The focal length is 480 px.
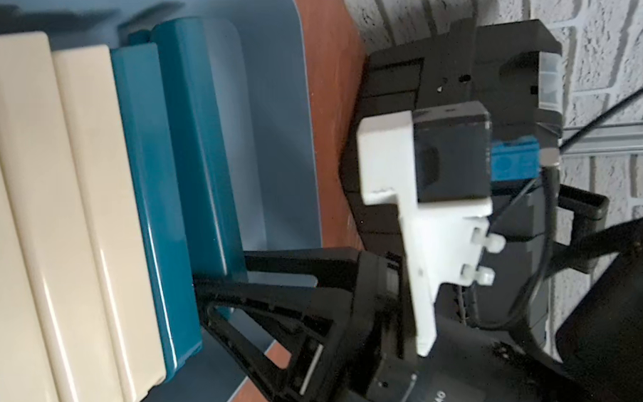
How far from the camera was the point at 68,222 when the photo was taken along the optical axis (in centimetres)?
14.9

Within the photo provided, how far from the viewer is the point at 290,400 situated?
8.88 inches

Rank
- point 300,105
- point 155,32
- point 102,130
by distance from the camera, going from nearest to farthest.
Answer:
point 102,130 → point 155,32 → point 300,105

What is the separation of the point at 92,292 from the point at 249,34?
21.9 centimetres

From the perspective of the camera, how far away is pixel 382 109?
0.56 metres

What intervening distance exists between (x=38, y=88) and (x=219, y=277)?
0.13 m

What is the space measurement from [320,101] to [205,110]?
264mm

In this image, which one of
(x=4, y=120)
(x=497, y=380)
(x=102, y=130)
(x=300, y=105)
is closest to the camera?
(x=4, y=120)

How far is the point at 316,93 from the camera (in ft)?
1.55

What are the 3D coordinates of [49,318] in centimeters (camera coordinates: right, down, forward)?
(-9.0, 3.7, 14.2)

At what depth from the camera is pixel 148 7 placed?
204 mm

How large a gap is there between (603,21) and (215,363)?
619 millimetres

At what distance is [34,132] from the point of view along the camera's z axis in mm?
134

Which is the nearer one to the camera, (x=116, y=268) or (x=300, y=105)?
(x=116, y=268)

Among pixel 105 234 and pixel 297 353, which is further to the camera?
pixel 297 353

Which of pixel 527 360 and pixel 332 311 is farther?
pixel 527 360

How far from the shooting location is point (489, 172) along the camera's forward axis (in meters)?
0.21

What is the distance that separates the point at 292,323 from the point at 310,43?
0.29 m

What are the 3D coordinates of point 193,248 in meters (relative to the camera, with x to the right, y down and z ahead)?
(-0.064, 0.023, 0.234)

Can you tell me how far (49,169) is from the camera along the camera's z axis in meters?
0.14

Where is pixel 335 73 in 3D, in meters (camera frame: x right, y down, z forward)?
(0.009, -0.122, 0.525)

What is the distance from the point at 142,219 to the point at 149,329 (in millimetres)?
45

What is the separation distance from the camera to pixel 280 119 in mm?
343
